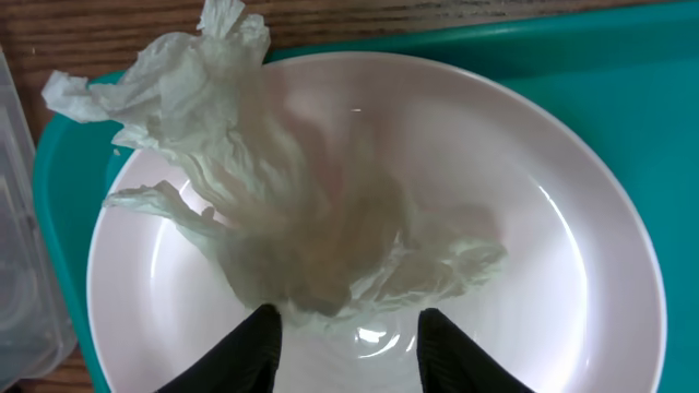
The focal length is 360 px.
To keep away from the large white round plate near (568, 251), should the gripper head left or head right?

Left

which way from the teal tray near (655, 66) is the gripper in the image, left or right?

Left

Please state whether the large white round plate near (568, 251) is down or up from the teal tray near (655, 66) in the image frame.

Down

